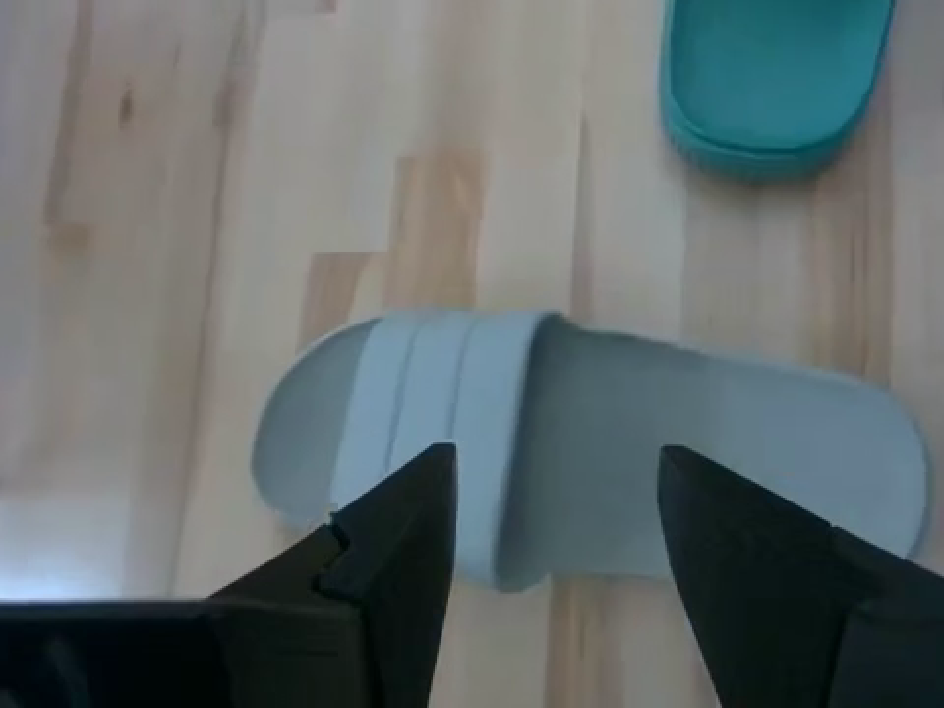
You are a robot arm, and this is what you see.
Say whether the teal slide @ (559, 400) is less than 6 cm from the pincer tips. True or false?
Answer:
false
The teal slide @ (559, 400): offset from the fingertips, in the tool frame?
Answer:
right by 1.2 cm; down by 4.3 cm; forward by 12.8 cm
